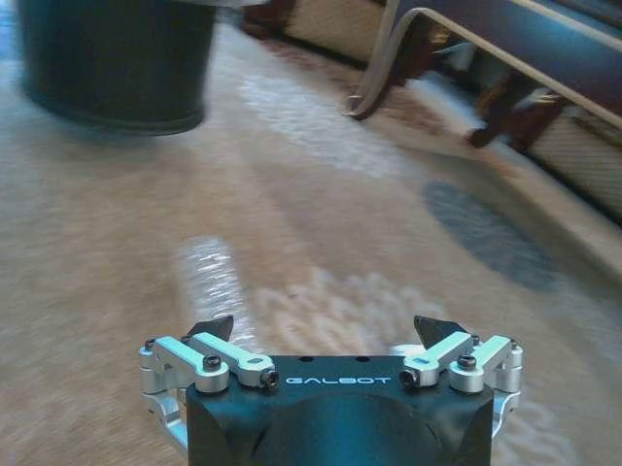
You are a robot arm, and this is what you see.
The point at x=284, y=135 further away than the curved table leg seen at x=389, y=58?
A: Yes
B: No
B
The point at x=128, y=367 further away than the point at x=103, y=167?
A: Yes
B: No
B
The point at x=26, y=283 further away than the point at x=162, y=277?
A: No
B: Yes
A
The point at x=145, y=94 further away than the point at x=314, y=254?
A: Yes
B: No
B
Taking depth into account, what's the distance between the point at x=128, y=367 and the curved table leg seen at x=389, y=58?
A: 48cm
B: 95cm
B
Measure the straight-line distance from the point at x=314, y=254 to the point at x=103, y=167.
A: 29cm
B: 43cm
A
